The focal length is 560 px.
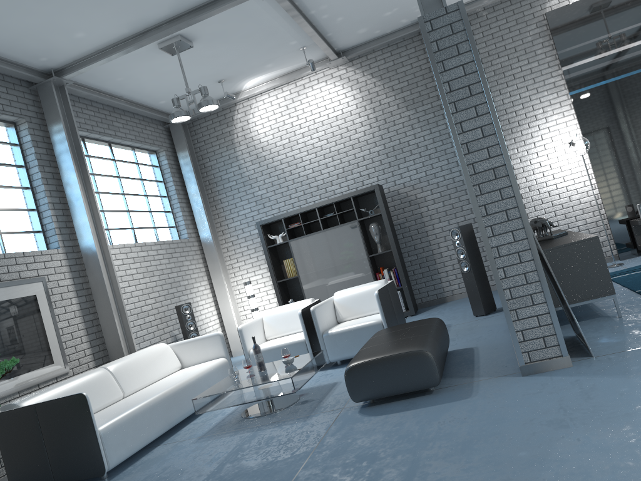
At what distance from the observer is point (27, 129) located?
613 centimetres

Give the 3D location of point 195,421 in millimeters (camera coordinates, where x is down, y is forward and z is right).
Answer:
(1653, 5082, -1143)

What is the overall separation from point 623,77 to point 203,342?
6317mm

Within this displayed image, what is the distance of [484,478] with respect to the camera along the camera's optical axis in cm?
240

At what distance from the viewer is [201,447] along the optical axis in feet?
13.6

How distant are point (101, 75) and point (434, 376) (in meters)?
5.42

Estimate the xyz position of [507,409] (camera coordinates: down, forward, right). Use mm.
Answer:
(957, 3137, 1056)

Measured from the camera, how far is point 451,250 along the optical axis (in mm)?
8149

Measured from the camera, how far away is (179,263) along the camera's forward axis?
8.31 meters

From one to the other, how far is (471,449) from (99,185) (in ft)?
20.1

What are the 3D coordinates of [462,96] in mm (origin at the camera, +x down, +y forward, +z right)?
(-957, 3699, 945)

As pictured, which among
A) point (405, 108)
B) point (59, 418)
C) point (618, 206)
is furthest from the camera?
point (405, 108)

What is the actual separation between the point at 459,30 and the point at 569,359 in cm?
227

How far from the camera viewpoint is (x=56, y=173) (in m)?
6.34

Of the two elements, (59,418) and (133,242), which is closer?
(59,418)

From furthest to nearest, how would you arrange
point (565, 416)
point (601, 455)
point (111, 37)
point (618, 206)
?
point (618, 206), point (111, 37), point (565, 416), point (601, 455)

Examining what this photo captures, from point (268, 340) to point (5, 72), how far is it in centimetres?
403

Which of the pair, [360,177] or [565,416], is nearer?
[565,416]

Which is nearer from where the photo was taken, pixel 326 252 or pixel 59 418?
pixel 59 418

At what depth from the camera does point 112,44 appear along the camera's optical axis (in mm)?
6071

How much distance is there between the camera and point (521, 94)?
7804mm

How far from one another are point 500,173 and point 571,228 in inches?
183

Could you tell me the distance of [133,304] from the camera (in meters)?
6.99
